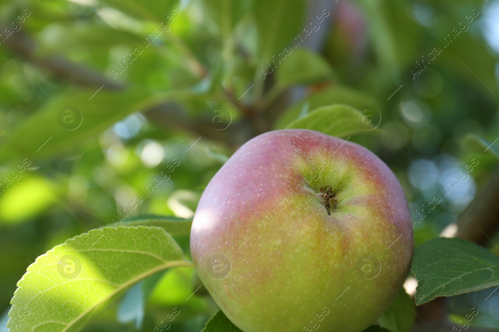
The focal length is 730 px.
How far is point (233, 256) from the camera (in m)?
0.231
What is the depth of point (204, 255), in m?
0.240
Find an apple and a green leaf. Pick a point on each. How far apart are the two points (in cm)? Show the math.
Apple: pixel (303, 238), depth ≈ 22.8 cm
Green leaf: pixel (461, 269), depth ≈ 23.6 cm
Offset across the image ≈ 5.2 cm
Depth offset = 23.6 - 22.8 = 0.8 cm
Total distance = √(offset across the image² + depth offset²) = √(5.2² + 0.8²) = 5.3 cm
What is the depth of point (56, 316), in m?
0.249
